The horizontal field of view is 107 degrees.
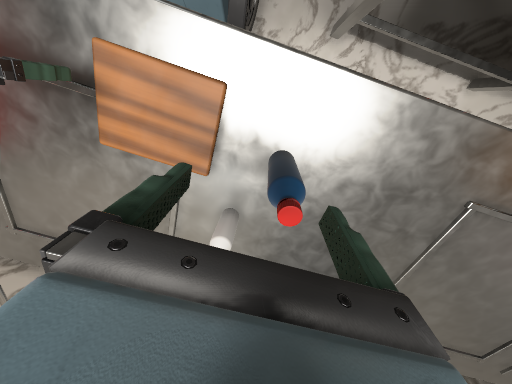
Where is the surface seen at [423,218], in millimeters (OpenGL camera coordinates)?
(421, -67, -476)

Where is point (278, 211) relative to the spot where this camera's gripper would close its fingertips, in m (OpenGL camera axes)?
(0.026, -0.022, -0.088)

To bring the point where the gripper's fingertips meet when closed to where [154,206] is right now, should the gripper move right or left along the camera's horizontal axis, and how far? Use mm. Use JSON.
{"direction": "left", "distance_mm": 53}

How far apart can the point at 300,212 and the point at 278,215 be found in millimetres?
28

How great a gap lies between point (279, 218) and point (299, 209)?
0.091 ft

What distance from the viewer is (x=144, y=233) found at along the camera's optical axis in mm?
60

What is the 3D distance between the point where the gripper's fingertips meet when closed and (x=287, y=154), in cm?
26.1

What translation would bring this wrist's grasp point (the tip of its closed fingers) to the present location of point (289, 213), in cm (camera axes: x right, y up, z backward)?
(3.9, -2.4, -8.4)

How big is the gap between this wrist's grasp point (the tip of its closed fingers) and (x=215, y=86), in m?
0.292

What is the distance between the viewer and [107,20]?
34.1 cm

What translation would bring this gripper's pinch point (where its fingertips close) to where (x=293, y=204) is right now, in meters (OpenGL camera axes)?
(0.044, -0.012, -0.083)

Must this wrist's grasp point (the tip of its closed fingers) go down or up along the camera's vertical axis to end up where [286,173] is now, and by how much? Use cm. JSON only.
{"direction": "up", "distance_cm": 3.2}

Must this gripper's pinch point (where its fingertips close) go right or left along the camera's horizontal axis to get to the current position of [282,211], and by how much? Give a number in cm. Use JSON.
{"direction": "right", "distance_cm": 3.0}

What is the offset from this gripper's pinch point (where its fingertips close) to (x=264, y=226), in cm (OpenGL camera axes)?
(2.1, -9.2, -36.8)

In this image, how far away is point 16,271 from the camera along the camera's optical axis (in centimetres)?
64.4

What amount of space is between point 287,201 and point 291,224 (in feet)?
0.100

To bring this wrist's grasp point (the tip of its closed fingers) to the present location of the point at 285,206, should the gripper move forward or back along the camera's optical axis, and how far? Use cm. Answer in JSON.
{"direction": "forward", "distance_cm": 8.1}

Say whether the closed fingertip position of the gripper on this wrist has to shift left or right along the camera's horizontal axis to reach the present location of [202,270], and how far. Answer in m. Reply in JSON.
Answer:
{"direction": "left", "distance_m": 0.018}

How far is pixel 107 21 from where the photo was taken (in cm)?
34.2

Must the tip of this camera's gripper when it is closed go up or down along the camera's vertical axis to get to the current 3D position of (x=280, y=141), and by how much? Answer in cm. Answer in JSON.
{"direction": "up", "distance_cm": 11.4}
